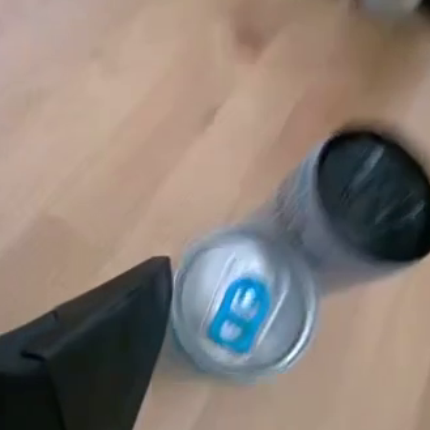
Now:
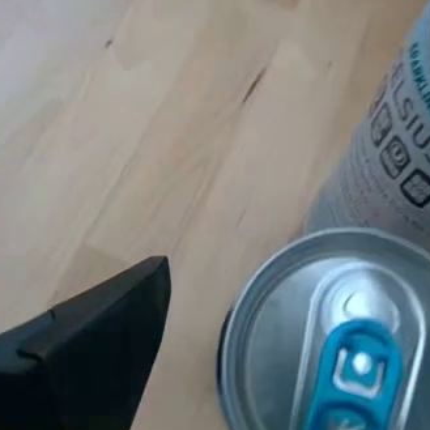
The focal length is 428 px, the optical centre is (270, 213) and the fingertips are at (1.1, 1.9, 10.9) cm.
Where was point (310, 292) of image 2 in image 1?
[225, 259]
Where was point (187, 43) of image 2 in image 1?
[161, 69]
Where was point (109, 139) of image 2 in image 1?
[81, 131]
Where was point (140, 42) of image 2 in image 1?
[123, 57]
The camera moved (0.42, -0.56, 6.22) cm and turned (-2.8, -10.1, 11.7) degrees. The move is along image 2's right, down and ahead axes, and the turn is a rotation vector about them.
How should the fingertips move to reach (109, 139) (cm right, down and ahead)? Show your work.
In image 1: (81, 131)
Lens distortion: small
Corrected for the turn = (81, 131) rotated by (2.8, 10.1, -11.7) degrees = (150, 146)
Disparity in x = 150 − 109 = 41 px
Pixels from centre = 150 − 270 = -120 px
Depth = (focal length × move right − pixels from centre × move ahead) / disparity = (428 × 0.42 − (-120) × 6.22) / 41 = (179.76 − (-746.4)) / 41 = 926.16 / 41 = 22.6 cm
Right of the camera = (x − centre x) × depth / focal length = (109 − 270) × 22.6 / 428 = -8.5 cm
Down from the camera = (y − centre y) × depth / focal length = (139 − 213) × 22.6 / 428 = -3.9 cm
Offset = (right, down, depth) − fingertips = (-8.5, -3.9, 22.6) − (1.1, 1.9, 10.9) = (-9.6, -5.8, 11.7) cm
Would the fingertips close on that exact spot? no
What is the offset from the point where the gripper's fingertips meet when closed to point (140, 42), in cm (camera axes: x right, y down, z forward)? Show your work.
In image 1: (123, 57)
Lens distortion: small
Corrected for the turn = (123, 57) rotated by (2.8, 10.1, -11.7) degrees = (172, 66)
Disparity in x = 172 − 140 = 32 px
Pixels from centre = 172 − 270 = -98 px
Depth = (focal length × move right − pixels from centre × move ahead) / disparity = (428 × 0.42 − (-98) × 6.22) / 32 = (179.76 − (-609.56)) / 32 = 789.32 / 32 = 24.7 cm
Right of the camera ≈ -7.6 cm
Down from the camera ≈ -10.0 cm
Offset = (right, down, depth) − fingertips = (-7.6, -10.0, 24.7) − (1.1, 1.9, 10.9) = (-8.7, -11.9, 13.8) cm
Would the fingertips close on that exact spot? no
